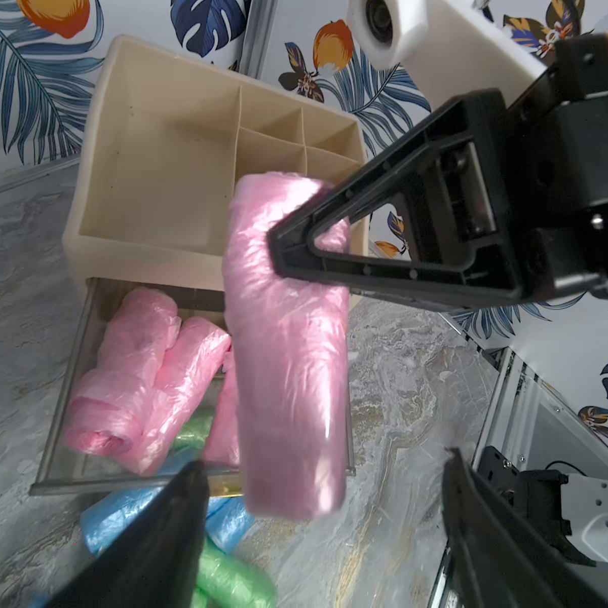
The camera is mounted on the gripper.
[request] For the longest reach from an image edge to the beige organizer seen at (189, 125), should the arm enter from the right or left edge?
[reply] Right
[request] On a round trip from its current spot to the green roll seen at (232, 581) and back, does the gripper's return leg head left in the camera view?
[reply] No
